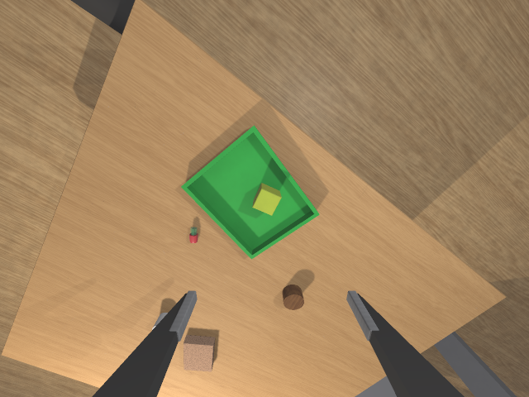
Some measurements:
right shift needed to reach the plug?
Nope.
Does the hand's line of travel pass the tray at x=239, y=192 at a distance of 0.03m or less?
Nope.
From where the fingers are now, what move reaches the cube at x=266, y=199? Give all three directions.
Left 0.00m, up 0.00m, forward 0.21m.
